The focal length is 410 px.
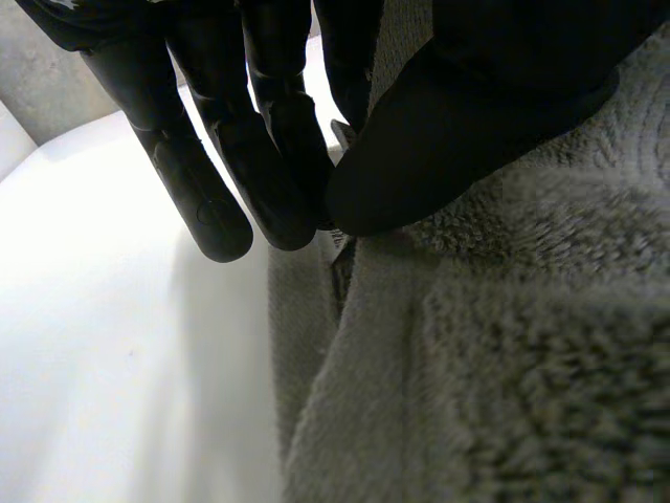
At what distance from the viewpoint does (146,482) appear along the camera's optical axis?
97mm

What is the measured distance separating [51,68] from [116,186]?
0.305m

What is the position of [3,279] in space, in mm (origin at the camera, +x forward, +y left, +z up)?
(214, 175, -13)

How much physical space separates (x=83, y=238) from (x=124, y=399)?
0.137 m

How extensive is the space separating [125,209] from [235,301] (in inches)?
5.47

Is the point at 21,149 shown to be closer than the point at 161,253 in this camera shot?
No

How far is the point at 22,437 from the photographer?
121 millimetres

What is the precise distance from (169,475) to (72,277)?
13.3 centimetres

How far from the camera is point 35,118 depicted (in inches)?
19.06

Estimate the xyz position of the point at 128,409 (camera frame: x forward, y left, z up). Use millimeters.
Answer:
(117, 60, -44)

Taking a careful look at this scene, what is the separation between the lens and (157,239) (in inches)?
7.63

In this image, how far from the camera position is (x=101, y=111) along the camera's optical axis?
496mm

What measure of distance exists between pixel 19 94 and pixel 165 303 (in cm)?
48.2

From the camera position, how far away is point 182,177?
11.5 cm

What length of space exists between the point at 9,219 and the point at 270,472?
0.308m

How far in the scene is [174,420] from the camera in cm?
10.9

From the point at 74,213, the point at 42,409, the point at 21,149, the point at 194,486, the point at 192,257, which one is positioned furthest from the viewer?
the point at 21,149

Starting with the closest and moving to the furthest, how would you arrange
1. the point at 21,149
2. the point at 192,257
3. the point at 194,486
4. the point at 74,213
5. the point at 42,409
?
the point at 194,486, the point at 42,409, the point at 192,257, the point at 74,213, the point at 21,149

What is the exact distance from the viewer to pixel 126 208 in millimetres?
239

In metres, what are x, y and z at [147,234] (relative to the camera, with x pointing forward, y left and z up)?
(0.202, 0.093, 0.010)

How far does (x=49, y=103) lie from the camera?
480mm

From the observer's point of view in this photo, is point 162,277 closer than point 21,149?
Yes
